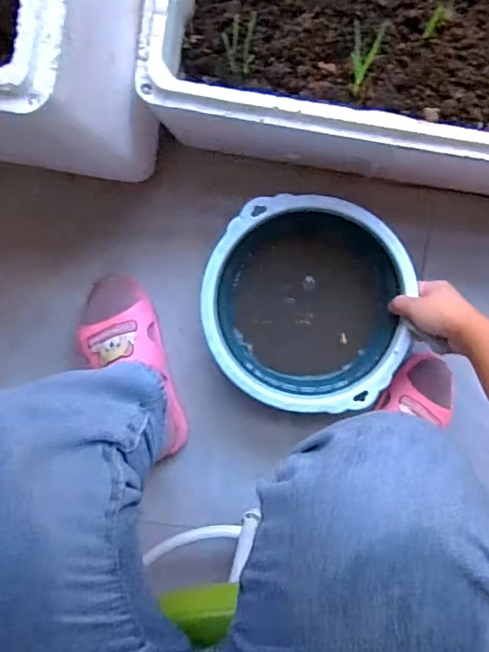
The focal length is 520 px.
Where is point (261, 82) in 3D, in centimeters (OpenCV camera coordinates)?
(1.9, -25.1, 52.6)

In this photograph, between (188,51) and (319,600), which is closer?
(319,600)

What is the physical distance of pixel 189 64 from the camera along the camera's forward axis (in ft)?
1.753

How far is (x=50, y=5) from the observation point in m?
0.350

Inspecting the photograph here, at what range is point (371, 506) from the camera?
0.250 m

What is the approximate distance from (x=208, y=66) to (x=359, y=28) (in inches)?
6.35

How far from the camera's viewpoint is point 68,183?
2.147 feet

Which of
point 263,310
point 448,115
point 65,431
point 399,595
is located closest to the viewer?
point 399,595

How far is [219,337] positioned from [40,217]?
27.9 centimetres

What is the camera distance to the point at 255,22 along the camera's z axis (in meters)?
0.514

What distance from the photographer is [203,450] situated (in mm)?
678

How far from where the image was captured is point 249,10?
1.693 ft

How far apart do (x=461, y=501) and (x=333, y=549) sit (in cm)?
6.8

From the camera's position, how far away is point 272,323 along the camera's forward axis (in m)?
0.617

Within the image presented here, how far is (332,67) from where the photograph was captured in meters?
0.516

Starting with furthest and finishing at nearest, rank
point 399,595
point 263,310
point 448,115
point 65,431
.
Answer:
point 263,310
point 448,115
point 65,431
point 399,595

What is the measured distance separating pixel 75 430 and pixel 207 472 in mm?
391

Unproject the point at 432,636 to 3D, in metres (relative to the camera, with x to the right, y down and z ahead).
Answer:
(0.090, 0.147, 0.246)

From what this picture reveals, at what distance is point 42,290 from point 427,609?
0.581m

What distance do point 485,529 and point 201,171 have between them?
20.40 inches

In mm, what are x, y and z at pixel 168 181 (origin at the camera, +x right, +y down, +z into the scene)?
(-91, -178, 647)

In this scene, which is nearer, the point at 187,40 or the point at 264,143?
the point at 187,40
